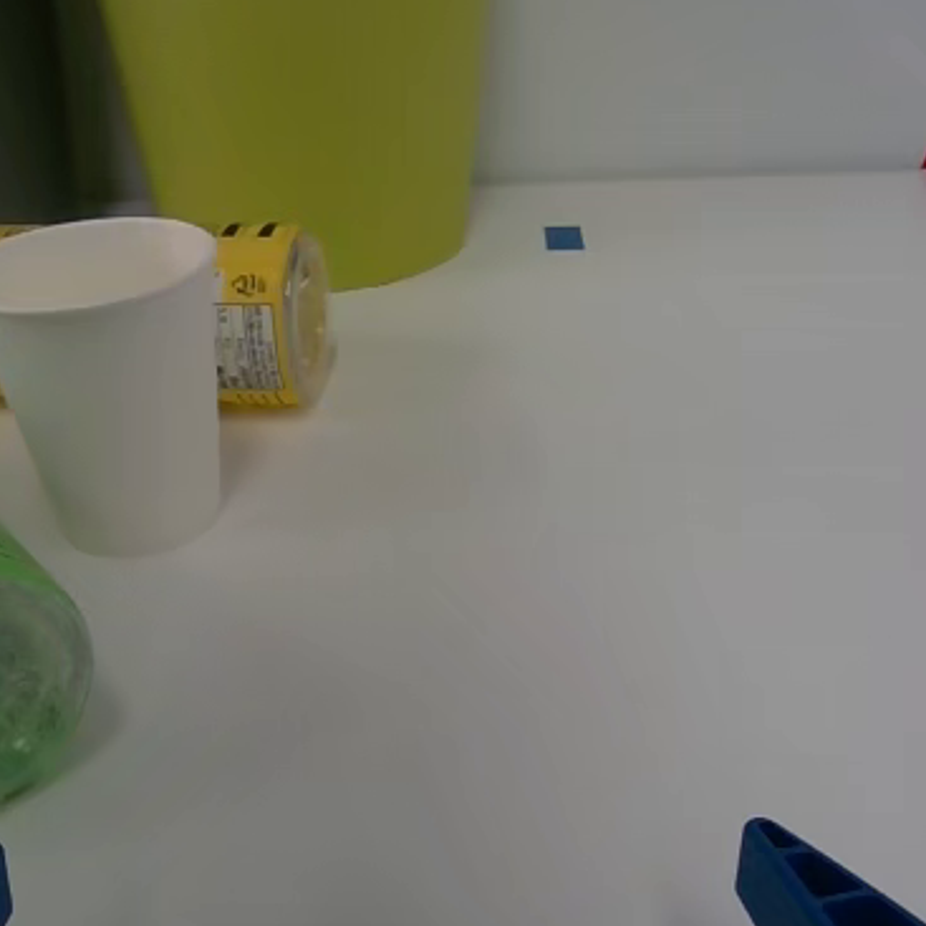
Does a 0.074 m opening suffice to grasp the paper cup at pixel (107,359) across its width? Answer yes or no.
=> Yes.
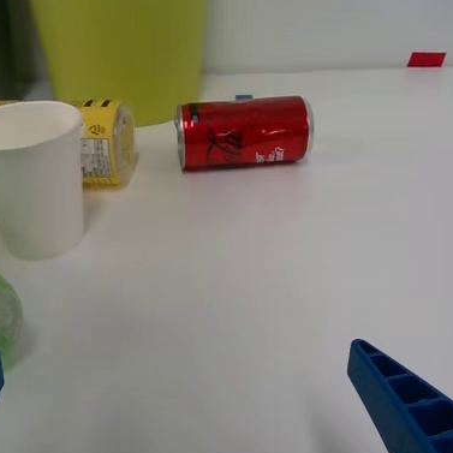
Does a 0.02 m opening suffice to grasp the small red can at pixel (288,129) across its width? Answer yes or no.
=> No.
